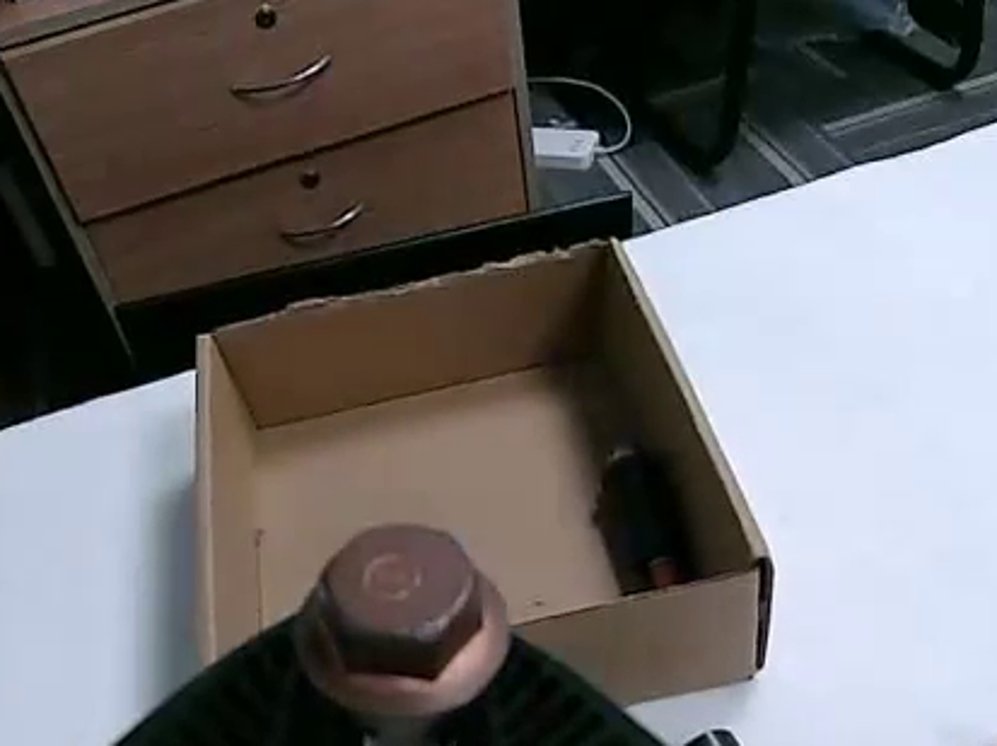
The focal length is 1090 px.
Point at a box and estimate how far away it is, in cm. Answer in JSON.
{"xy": [462, 404], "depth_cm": 42.2}
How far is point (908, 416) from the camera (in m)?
0.39
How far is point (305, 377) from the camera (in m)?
0.41
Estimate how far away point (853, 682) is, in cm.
31.7
